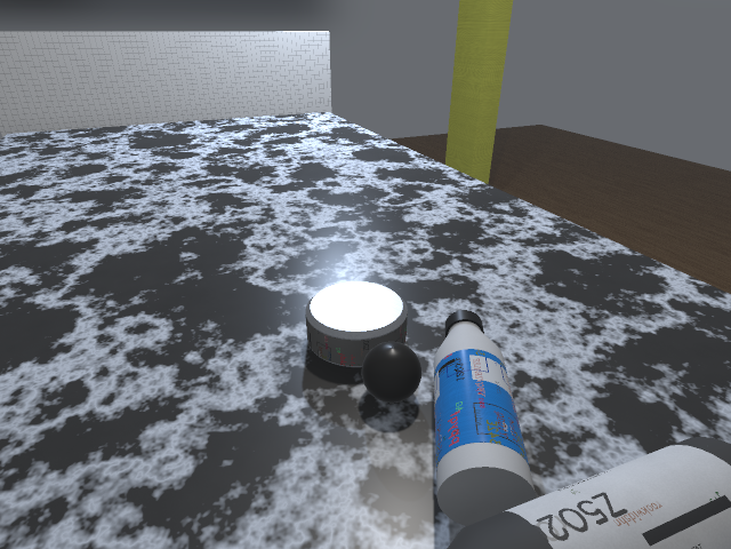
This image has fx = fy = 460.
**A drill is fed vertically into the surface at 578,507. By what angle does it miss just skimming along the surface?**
about 69°

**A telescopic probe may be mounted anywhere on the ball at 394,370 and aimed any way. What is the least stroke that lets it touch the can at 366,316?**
about 1cm

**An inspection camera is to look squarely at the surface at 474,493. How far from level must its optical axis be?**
about 0°

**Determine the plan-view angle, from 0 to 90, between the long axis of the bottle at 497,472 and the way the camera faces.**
about 6°

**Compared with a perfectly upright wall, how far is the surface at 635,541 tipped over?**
about 73°

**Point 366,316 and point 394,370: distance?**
about 7cm

